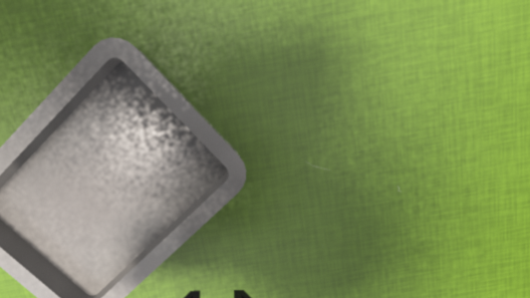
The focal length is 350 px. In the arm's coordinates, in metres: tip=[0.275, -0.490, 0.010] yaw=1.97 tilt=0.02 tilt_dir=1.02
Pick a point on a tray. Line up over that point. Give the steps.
Tray: pixel (98, 185)
Spot straight below the gripper: (215, 253)
Offset right in the picture ≈ -0.048 m
Offset up in the picture ≈ 0.033 m
Picture right, in the arm's axes = (cos(yaw), sin(yaw)) = (cos(1.97), sin(1.97)) = (-0.389, 0.921)
Picture up, in the arm's axes = (-sin(yaw), cos(yaw)) = (-0.921, -0.389)
Move = offset right × picture right + offset up × picture up = -0.048 × (-0.389, 0.921) + 0.033 × (-0.921, -0.389) = (-0.012, -0.057) m
Goal = tip + move = (0.275, -0.490) + (-0.012, -0.057) = (0.263, -0.547) m
Distance to move = √((-0.012)² + (-0.057)²) = 0.058 m
Lined up to begin with (within 0.02 m)? 0.058 ≥ 0.02, so no
